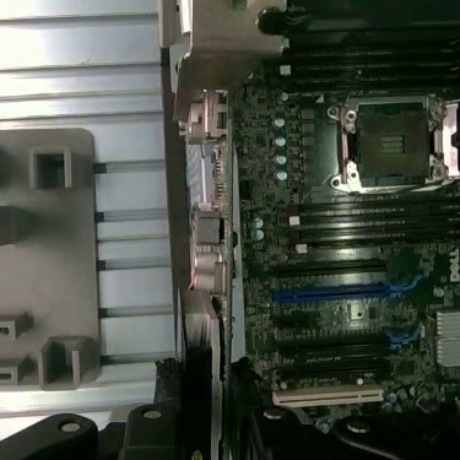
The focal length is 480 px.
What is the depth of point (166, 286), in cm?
40.2
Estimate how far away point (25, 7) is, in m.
0.39
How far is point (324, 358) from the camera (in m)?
0.39
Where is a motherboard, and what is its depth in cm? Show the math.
Pixel: (398, 155)
Edge pixels: (395, 33), (404, 409)
Apparent size = sqrt((404 - 395)^2 + (409 - 33)^2) = 376 px
Physical size ≈ 30.3 cm
Distance from the camera = focal length * physical size / apparent size = 480 * 30.3 / 376 = 38.7 cm
